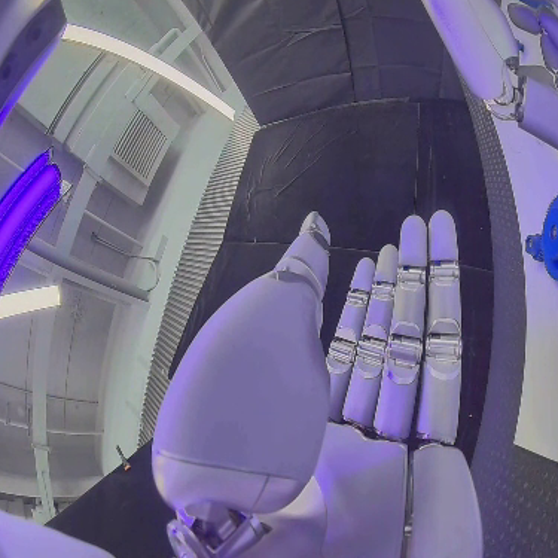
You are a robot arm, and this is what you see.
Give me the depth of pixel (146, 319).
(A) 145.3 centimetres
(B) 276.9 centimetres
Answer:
(A)
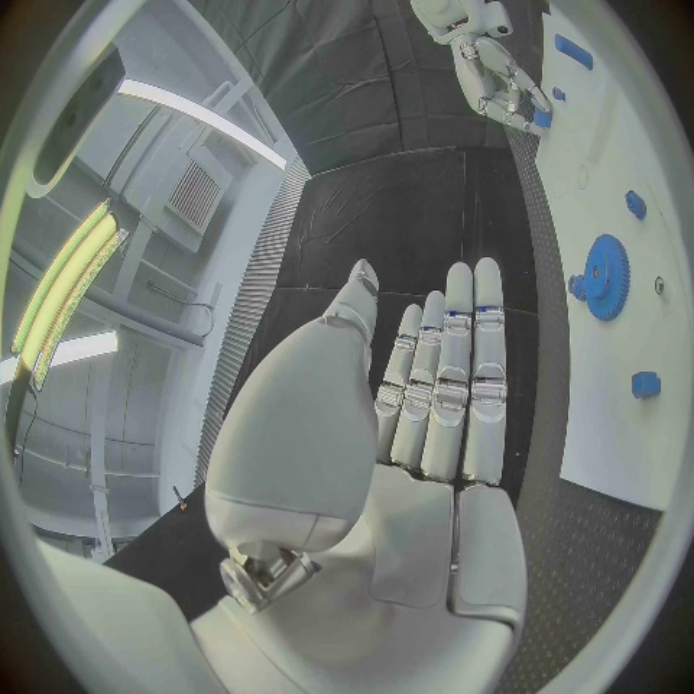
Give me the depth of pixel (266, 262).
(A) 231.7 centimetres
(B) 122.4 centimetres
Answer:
(B)
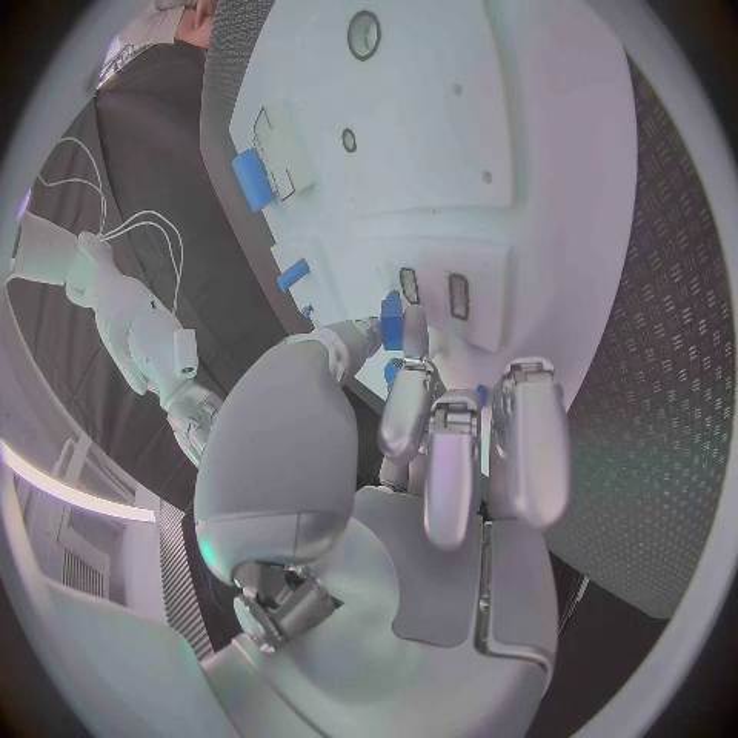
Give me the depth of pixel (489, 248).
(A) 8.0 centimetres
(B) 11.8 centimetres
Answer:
(A)
